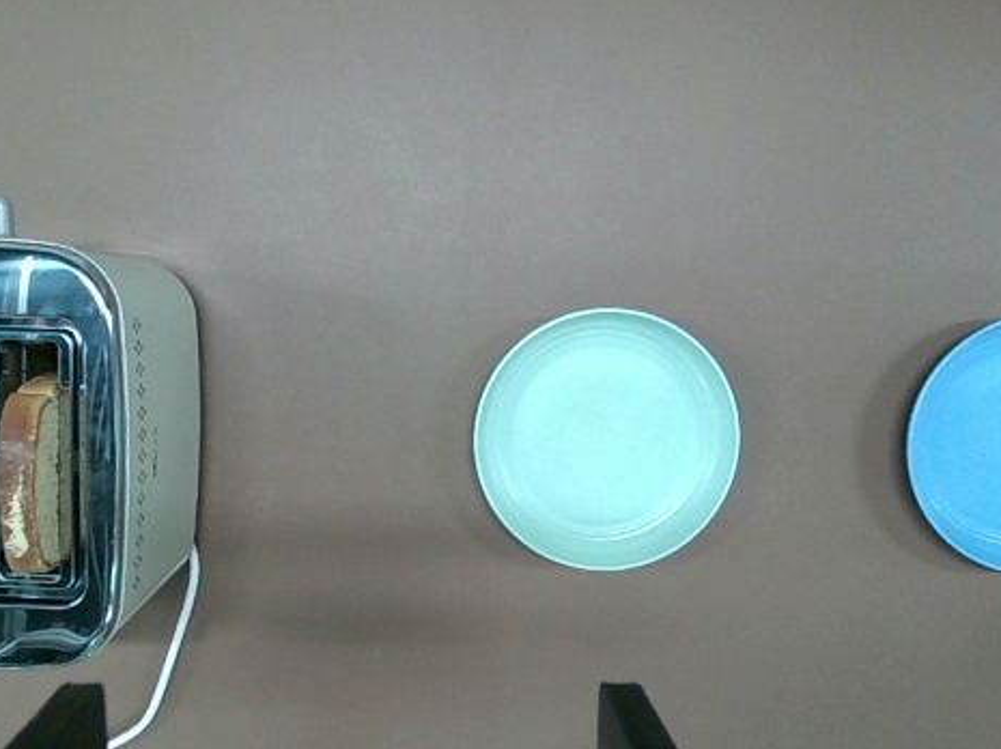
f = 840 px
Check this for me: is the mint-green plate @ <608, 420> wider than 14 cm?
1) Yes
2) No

1) Yes

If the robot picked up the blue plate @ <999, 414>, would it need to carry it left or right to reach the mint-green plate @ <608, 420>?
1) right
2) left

2) left

